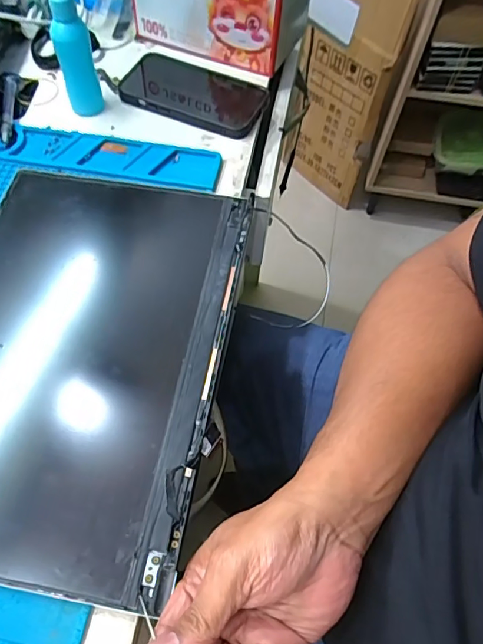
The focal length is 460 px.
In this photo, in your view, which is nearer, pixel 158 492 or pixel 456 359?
pixel 158 492

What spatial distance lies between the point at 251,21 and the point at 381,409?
0.439 m

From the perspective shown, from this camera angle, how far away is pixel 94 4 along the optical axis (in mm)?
666

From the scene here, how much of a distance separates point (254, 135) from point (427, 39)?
85.8 centimetres

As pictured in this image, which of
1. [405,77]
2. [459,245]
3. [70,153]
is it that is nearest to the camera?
[459,245]

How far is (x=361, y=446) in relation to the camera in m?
0.281

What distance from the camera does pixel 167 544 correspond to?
272 mm

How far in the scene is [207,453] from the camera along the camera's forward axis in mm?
302

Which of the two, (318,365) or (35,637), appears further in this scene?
(318,365)

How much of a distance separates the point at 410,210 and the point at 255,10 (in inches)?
42.77

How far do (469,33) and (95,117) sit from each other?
3.135ft

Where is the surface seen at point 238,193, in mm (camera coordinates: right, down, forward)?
(-6, -110, 478)

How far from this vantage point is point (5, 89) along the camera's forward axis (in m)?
0.549

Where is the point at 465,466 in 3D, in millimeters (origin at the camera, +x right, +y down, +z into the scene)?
(134, 93, 277)

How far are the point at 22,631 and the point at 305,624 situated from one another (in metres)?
0.172

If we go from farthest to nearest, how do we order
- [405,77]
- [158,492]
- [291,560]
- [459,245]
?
[405,77], [459,245], [158,492], [291,560]

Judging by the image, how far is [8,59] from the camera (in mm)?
611

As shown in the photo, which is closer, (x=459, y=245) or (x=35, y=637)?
(x=35, y=637)

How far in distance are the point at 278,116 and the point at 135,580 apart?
0.502m

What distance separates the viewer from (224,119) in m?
0.652

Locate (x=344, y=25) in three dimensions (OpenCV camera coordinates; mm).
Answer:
(125, -354, 695)

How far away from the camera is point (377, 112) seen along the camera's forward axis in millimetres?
1344

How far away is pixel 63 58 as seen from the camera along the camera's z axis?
1.640 feet
